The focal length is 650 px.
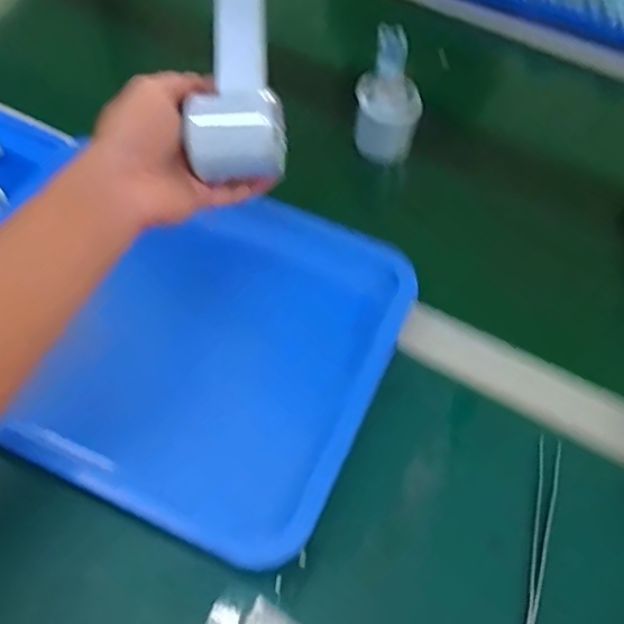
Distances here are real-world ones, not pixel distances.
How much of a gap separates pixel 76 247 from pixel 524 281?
653mm

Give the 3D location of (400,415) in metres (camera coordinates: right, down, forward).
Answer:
(0.065, 0.077, 0.480)

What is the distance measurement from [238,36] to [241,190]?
0.107 metres

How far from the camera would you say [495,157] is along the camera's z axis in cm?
90.5

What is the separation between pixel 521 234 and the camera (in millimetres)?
886

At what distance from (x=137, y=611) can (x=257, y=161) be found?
30.0 centimetres

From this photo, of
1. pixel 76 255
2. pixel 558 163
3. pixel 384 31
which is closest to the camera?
pixel 76 255

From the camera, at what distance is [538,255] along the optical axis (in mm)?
870

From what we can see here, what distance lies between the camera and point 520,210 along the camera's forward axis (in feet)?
2.920

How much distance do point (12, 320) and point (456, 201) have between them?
0.695 metres

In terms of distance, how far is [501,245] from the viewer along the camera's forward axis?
89.8cm

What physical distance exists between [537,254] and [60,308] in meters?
0.667

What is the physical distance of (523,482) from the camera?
45.2 centimetres

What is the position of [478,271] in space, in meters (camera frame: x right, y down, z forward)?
(0.234, -0.057, 0.909)

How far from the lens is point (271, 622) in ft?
1.315

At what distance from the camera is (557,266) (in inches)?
33.60

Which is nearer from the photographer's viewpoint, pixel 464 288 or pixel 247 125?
pixel 247 125

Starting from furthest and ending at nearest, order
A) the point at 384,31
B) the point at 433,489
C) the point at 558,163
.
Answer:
the point at 558,163, the point at 384,31, the point at 433,489

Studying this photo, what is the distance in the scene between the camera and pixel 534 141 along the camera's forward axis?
34.55 inches

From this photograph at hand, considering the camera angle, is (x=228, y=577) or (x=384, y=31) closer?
(x=228, y=577)

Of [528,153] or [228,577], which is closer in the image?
[228,577]

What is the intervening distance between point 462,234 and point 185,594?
25.85 inches

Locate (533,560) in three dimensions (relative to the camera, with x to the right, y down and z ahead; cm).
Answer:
(14.6, 16.4, 42.7)
